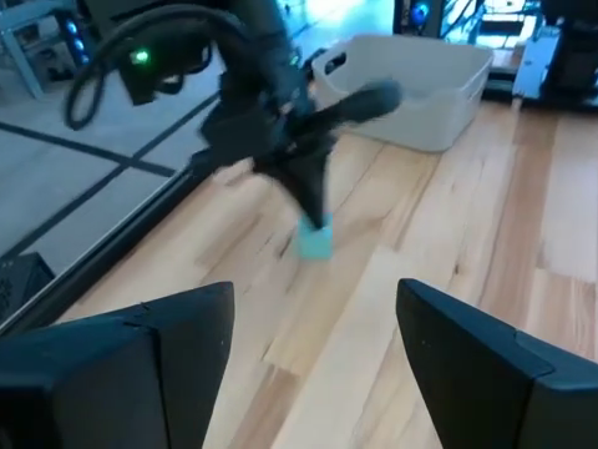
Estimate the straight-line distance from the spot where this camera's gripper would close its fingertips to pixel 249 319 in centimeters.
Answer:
24.1

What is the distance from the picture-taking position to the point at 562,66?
516mm

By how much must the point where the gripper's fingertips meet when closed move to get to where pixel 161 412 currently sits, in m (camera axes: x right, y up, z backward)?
(-0.025, -0.008, 0.050)

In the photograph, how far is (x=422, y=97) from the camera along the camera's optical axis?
0.57 m

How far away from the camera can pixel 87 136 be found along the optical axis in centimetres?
225.3

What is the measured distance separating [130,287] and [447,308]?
348mm

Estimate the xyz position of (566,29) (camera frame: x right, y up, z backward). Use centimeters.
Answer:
(31.5, 23.1, -49.3)

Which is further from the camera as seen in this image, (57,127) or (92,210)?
(57,127)

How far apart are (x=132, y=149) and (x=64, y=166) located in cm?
36.5

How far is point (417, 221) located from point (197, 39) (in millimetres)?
261

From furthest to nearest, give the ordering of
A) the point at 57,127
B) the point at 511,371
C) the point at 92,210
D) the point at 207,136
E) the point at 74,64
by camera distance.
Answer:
the point at 74,64, the point at 57,127, the point at 92,210, the point at 207,136, the point at 511,371

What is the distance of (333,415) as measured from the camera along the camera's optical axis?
0.906ft

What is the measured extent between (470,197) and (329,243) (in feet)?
0.53

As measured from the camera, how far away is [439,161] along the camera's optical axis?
0.48m

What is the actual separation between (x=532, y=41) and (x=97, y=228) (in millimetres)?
1611

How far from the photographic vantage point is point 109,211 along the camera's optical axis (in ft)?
5.70

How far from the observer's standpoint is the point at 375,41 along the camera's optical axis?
22.38 inches

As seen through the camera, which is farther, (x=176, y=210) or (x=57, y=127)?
(x=57, y=127)

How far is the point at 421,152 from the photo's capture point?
1.618 feet

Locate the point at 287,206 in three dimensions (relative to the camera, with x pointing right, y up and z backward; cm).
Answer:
(-1.4, 2.0, -44.2)

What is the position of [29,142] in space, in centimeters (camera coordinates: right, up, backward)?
(-158.2, 47.9, -226.8)

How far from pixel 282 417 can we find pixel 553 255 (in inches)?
10.70

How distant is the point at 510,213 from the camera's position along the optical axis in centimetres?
40.6

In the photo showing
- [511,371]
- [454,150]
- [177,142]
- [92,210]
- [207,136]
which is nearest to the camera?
[511,371]

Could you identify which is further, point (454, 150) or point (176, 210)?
point (454, 150)

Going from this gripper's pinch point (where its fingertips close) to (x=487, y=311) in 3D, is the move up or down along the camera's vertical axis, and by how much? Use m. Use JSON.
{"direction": "down", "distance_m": 0.049}

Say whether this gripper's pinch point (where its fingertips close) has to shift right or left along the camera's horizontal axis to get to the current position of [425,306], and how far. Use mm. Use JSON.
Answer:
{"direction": "right", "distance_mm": 23}
